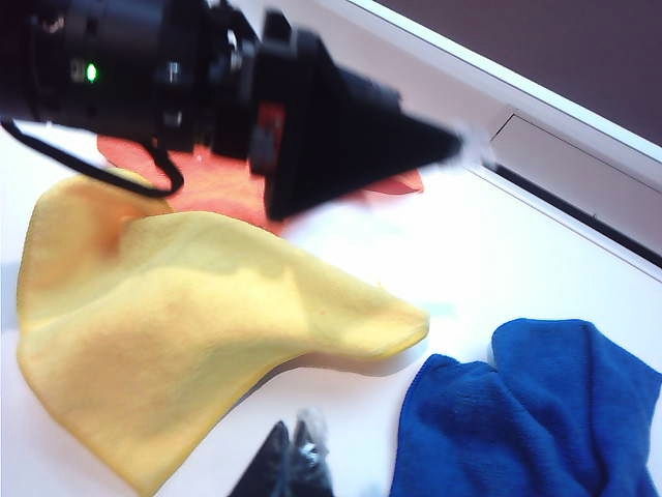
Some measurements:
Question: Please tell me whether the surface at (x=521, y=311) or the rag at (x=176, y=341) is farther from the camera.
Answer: surface at (x=521, y=311)

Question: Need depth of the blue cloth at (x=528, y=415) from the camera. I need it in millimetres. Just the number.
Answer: 285

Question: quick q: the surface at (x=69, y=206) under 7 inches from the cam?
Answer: No

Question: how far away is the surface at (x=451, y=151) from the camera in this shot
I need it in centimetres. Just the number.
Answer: 19.5

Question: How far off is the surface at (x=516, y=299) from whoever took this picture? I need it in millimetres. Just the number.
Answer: 386

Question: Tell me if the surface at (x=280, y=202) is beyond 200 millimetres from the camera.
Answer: No

